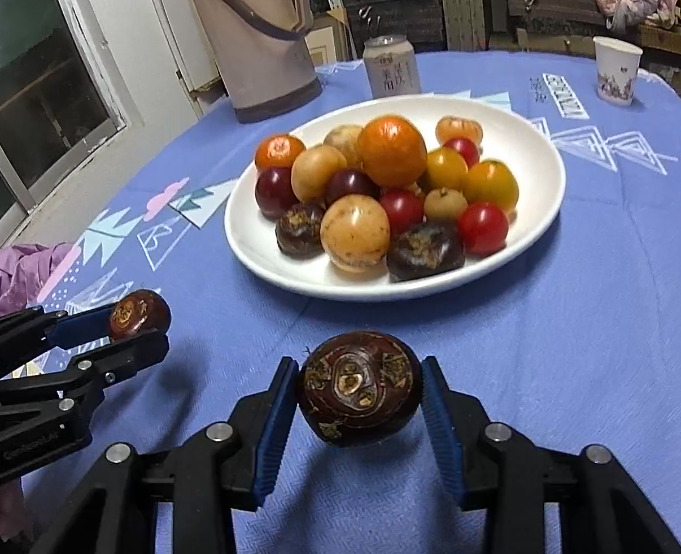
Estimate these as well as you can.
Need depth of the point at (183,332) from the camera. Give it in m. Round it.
I'd estimate 0.23 meters.

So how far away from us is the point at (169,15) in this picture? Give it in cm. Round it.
Maybe 109 centimeters.

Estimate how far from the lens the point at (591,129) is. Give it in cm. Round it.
It's roughly 27 centimeters from the lens.

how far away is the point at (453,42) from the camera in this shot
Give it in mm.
Close to 1107 millimeters.

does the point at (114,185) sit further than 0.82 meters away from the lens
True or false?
true

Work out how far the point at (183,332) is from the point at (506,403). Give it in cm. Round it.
About 21 centimeters, straight-line.

